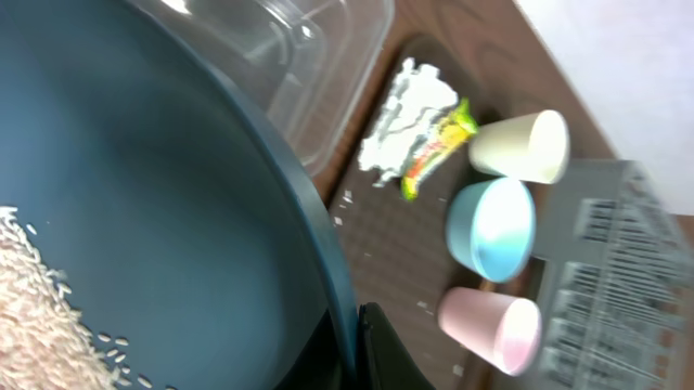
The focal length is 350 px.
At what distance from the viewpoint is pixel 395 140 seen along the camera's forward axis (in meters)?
0.33

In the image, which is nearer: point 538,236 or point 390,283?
point 390,283

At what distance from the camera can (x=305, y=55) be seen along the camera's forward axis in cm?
29.2

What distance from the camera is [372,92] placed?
338 mm

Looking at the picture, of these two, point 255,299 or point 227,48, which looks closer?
point 255,299

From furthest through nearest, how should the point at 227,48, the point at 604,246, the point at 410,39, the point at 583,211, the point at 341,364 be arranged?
the point at 583,211
the point at 604,246
the point at 410,39
the point at 227,48
the point at 341,364

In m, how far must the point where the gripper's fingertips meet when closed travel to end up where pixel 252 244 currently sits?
0.04

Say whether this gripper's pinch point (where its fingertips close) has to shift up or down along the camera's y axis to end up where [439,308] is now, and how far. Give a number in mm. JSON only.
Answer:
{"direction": "down", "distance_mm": 98}

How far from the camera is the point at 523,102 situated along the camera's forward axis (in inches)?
19.24

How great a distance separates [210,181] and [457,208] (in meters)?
0.33

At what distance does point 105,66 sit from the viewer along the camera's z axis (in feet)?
0.35

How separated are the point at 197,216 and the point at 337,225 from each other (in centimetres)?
20.7

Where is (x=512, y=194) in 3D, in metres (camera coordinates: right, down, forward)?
(0.196, -0.002, 0.421)

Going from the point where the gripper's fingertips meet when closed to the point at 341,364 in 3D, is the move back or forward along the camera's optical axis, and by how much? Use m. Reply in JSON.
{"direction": "back", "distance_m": 0.032}

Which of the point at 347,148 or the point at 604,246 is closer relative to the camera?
the point at 347,148

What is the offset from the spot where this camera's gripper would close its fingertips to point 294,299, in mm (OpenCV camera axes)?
(-16, -1, 15)

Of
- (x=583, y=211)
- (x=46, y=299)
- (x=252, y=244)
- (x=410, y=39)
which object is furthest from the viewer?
(x=583, y=211)

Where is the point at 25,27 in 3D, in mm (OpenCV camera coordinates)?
(-97, -51, 105)

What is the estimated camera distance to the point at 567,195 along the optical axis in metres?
0.52

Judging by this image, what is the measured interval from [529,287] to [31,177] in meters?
0.56

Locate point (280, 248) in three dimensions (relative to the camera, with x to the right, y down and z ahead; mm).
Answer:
(-21, 16, 109)

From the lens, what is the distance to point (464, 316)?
378mm

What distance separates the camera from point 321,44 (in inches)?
11.83

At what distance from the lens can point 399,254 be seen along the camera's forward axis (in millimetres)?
371

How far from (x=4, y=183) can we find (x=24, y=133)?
0.02m

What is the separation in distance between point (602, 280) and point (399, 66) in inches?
15.14

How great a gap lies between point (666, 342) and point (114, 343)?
3.432 ft
